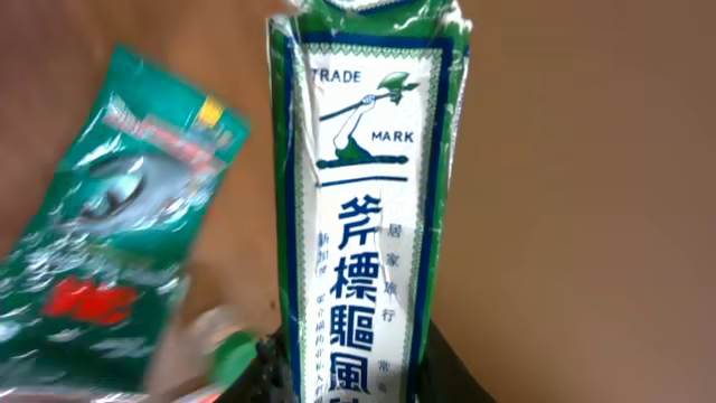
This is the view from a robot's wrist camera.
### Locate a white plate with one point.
white plate not visible

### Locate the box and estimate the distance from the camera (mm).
[364, 213], 64 mm

